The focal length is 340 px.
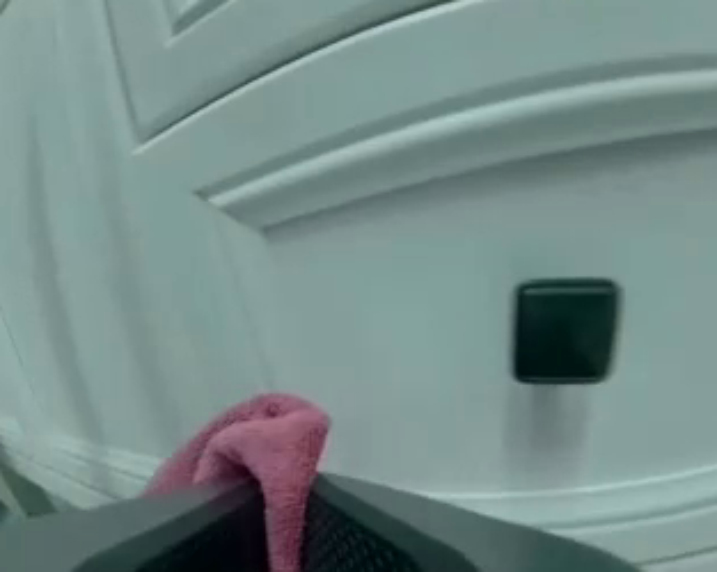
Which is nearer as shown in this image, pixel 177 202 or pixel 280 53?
pixel 280 53

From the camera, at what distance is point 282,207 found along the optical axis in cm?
11.9

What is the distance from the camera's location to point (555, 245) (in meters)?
0.104

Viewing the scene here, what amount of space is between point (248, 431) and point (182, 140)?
0.111m

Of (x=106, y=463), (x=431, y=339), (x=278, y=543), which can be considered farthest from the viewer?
(x=106, y=463)

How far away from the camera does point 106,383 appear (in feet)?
0.596

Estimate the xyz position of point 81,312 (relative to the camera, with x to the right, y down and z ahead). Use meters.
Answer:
(-0.169, 0.015, 0.170)

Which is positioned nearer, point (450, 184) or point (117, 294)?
point (450, 184)

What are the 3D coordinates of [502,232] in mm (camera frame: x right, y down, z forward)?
(45, -17, 107)

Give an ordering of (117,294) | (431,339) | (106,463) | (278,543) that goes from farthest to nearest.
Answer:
(106,463) > (117,294) > (431,339) > (278,543)

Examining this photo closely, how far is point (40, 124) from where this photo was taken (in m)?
0.141

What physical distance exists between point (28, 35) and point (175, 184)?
17.0 centimetres

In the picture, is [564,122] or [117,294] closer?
[564,122]

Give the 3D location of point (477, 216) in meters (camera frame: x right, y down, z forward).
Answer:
(0.037, -0.022, 0.108)

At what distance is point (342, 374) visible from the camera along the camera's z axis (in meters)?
0.134

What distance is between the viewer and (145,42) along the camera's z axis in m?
0.111

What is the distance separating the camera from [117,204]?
138mm

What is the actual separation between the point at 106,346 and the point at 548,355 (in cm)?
21.9

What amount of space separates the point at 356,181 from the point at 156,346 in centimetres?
13.0

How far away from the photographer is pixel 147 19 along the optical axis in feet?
0.355

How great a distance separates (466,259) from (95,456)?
31.3 cm

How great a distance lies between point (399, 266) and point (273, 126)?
64mm

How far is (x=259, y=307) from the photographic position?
0.134m
